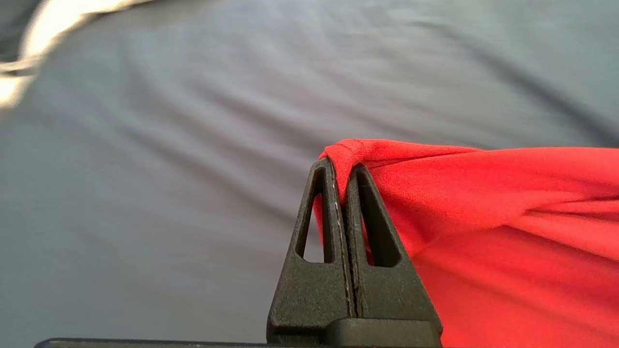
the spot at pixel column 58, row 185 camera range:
0.288 metres
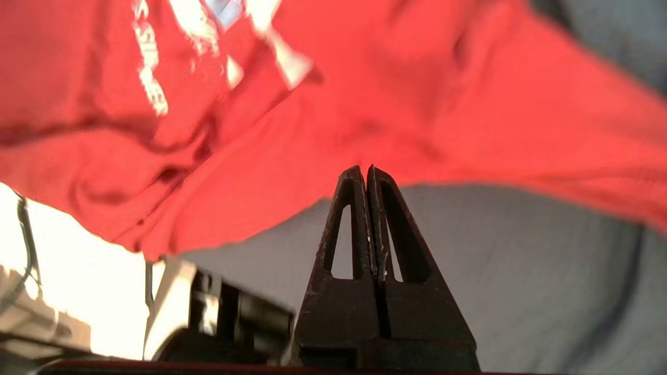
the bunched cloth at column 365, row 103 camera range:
0.216 metres
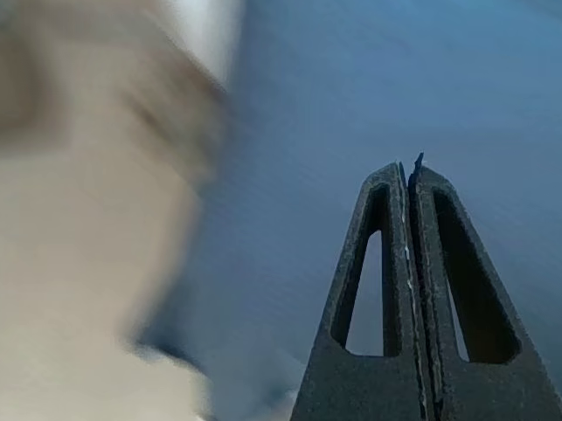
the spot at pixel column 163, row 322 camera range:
0.486 metres
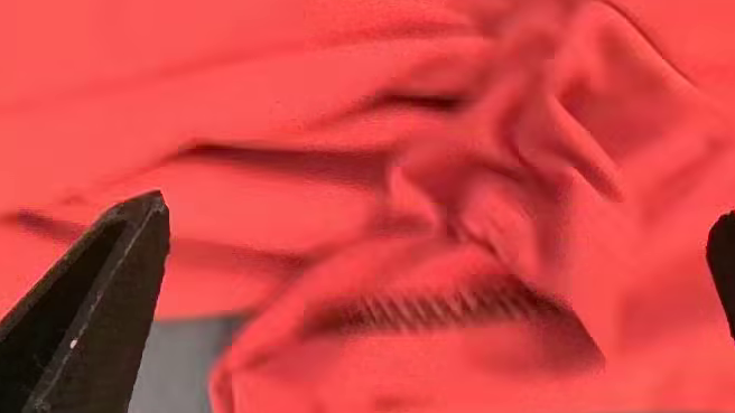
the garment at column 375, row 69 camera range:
0.194 metres
